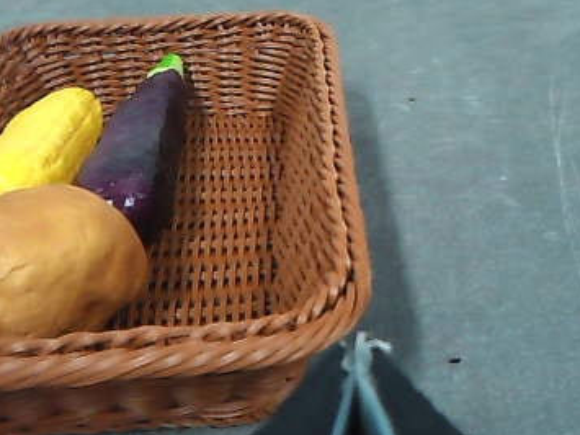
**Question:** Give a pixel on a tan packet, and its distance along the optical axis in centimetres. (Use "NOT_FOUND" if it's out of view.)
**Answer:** NOT_FOUND

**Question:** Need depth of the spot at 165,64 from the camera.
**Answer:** Approximately 43.3 cm.

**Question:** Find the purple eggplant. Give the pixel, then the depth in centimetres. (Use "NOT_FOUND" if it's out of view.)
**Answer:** 141,146, 34.3 cm

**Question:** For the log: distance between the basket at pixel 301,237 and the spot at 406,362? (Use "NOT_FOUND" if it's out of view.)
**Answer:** The distance is about 6.5 cm.

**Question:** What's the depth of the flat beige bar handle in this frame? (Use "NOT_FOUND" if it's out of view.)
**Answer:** NOT_FOUND

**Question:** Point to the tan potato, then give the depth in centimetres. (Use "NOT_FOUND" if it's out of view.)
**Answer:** 10,267, 24.8 cm

